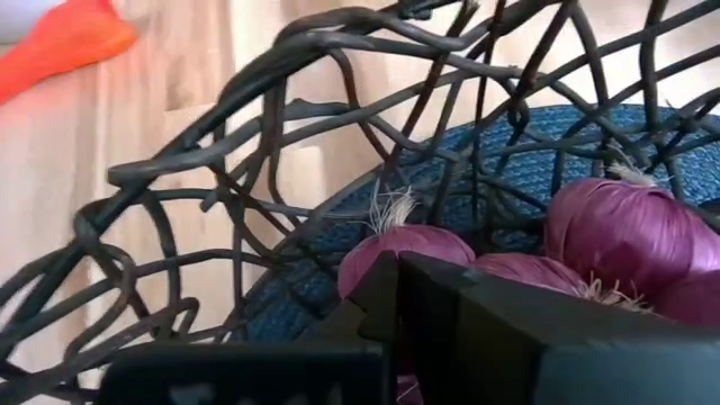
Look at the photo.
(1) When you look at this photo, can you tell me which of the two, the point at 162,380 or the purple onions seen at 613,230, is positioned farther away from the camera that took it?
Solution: the purple onions seen at 613,230
